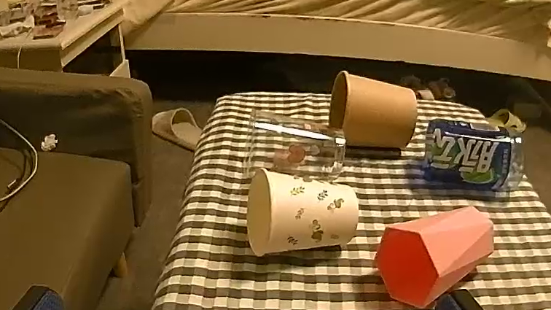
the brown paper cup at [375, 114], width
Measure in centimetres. 7.4
